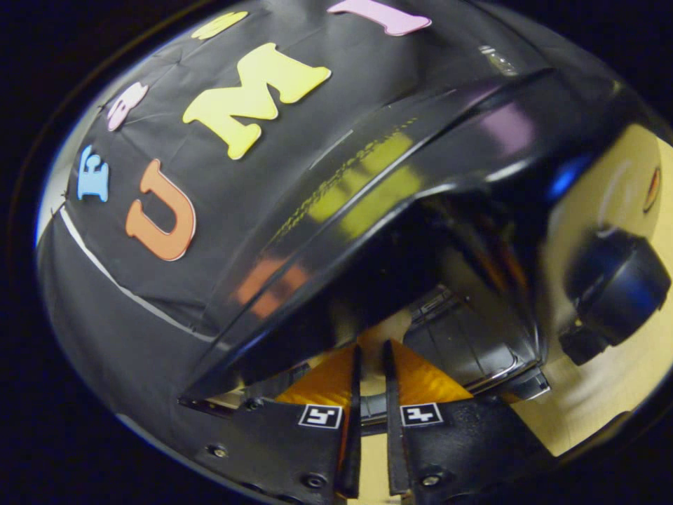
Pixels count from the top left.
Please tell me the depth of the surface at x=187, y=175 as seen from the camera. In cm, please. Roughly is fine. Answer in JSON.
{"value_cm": 49}
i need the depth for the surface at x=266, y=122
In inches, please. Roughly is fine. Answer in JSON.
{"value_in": 18}
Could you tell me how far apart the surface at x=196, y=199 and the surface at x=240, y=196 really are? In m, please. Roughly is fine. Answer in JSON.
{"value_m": 0.14}
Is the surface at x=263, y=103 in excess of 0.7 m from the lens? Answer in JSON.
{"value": false}
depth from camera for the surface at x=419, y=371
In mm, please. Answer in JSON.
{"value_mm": 93}
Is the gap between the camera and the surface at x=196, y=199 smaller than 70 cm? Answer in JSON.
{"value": true}
